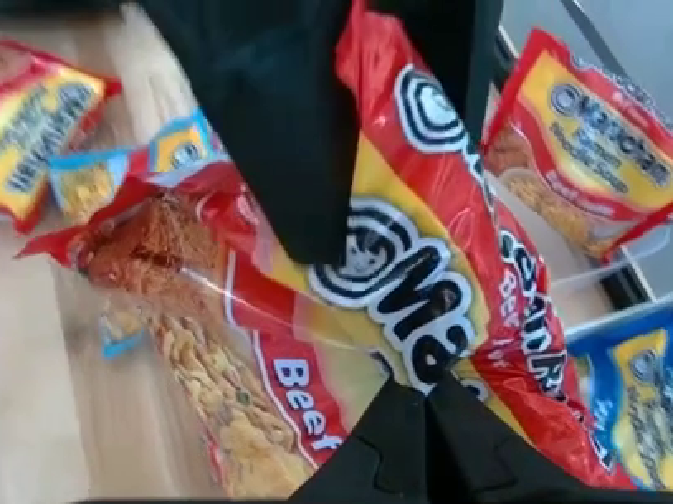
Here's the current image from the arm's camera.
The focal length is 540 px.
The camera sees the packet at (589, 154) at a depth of 36.1 centimetres.
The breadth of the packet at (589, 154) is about 14.4 centimetres.
